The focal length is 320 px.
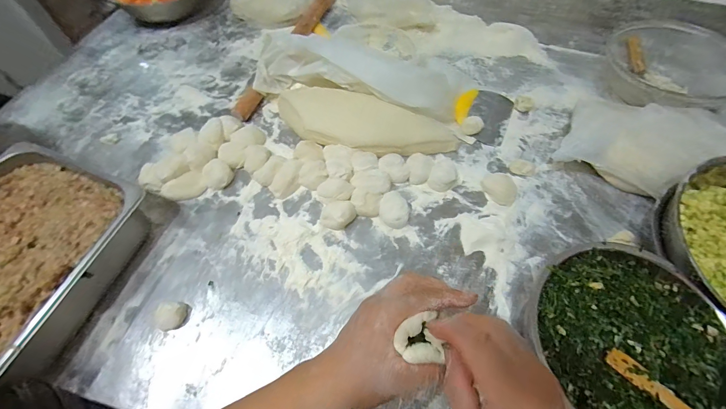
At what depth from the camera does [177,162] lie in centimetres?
59.8

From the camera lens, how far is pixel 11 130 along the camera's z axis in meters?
0.67

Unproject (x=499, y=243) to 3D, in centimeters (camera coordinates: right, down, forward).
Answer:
(23.3, 6.6, 54.9)

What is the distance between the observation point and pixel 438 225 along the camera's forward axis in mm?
568

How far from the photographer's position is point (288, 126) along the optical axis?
2.228 feet

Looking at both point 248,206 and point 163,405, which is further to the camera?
point 248,206

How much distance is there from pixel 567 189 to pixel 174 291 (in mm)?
699

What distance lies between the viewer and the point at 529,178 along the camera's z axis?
1.992 ft

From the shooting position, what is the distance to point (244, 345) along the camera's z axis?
19.04 inches

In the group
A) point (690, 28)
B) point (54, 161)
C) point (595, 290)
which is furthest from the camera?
point (690, 28)

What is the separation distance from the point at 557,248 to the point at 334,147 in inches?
16.92

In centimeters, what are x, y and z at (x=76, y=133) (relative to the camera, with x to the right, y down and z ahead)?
(-60.5, -15.0, 67.9)

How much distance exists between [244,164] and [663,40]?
0.93 meters

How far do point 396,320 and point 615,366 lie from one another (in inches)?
13.52

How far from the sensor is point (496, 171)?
0.62 metres

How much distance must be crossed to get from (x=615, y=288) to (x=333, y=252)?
0.40m

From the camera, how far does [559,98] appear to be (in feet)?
2.33

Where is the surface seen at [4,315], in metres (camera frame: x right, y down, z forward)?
(-0.511, 0.158, 0.459)

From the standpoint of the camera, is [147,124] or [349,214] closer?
[349,214]

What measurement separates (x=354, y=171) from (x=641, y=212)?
523 mm

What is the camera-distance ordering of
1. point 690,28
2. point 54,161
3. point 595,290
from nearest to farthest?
1. point 595,290
2. point 54,161
3. point 690,28

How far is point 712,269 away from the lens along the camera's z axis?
0.47 m

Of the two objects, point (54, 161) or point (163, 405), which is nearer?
point (163, 405)
